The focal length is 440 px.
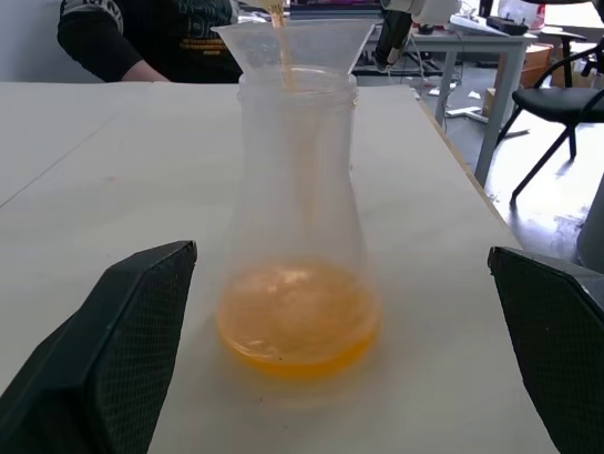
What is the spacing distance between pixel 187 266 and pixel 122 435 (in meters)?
0.040

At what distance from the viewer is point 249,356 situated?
224 millimetres

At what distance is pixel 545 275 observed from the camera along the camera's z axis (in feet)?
0.255

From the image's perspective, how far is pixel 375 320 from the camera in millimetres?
250

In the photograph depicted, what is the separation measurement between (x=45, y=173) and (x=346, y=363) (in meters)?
0.378

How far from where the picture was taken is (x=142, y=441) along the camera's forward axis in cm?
7.0

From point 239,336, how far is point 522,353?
173 millimetres

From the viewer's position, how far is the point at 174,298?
86 mm

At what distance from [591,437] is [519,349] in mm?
24

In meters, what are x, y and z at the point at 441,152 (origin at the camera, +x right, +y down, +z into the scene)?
(0.162, -0.086, 0.503)

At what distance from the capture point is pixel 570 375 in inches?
2.74

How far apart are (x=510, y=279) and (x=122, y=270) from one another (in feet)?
0.254

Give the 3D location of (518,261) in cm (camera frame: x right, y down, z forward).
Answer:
(4.4, 0.7, 8.8)

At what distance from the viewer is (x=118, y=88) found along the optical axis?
77.9 cm

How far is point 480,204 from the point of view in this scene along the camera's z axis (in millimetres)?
398

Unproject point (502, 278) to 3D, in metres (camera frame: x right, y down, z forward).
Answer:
(0.044, 0.011, 0.095)

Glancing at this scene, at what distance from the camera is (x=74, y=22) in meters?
0.901
